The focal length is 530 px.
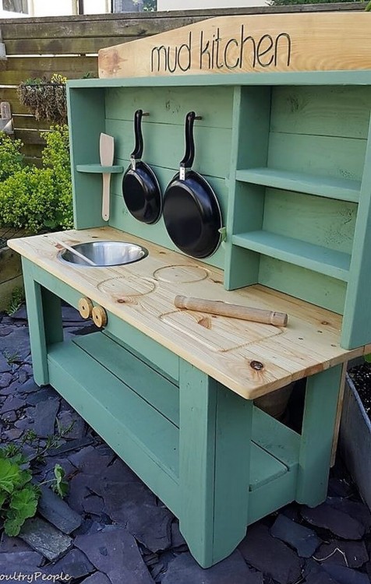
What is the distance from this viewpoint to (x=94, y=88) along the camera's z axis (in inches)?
88.9

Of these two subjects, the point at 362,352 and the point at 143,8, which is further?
the point at 143,8

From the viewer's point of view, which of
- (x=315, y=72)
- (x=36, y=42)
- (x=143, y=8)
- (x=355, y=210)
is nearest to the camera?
(x=315, y=72)

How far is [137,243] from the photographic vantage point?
2.18m

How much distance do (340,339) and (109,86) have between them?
1.25 metres

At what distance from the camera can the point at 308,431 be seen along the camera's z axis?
5.20 feet

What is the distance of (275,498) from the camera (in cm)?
163

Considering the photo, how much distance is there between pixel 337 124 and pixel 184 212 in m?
0.62

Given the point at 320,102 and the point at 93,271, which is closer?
the point at 320,102

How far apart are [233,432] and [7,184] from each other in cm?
273

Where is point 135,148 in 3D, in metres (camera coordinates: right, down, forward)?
(-0.20, -0.57, 2.10)

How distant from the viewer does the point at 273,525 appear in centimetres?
168

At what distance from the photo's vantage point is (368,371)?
215 cm

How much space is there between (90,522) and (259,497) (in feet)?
1.81

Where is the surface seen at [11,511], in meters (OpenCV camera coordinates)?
(-0.55, 0.69, 1.69)

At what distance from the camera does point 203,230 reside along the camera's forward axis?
176 cm

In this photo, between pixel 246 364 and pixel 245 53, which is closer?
pixel 246 364

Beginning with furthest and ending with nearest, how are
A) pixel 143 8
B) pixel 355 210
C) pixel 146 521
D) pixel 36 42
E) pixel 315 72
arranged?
pixel 143 8 > pixel 36 42 > pixel 146 521 > pixel 355 210 > pixel 315 72

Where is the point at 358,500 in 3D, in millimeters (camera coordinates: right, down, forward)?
(579, 699, 1792)

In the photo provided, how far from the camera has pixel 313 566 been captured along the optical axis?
1.53 meters

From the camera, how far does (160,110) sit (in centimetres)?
199

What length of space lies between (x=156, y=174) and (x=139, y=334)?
762mm

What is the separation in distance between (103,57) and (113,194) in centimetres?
56
